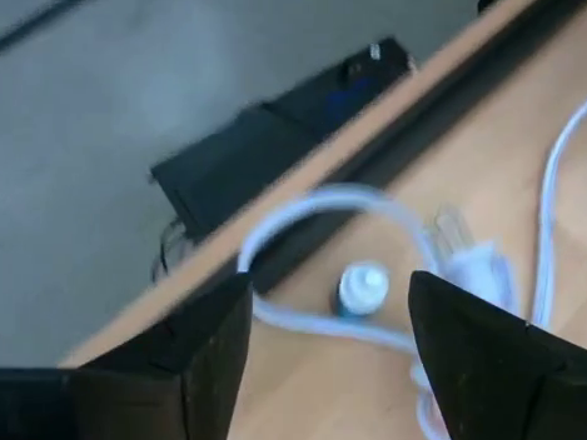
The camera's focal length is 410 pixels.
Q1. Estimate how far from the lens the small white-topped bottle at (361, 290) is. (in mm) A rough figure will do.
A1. Approximately 152 millimetres

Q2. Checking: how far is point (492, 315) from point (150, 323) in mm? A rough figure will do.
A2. Approximately 137 millimetres

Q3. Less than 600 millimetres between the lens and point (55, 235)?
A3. No

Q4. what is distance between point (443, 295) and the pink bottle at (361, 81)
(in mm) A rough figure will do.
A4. This image doesn't seem to have a pink bottle in it.

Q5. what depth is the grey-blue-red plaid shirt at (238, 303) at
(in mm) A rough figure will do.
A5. I can't see the grey-blue-red plaid shirt here.

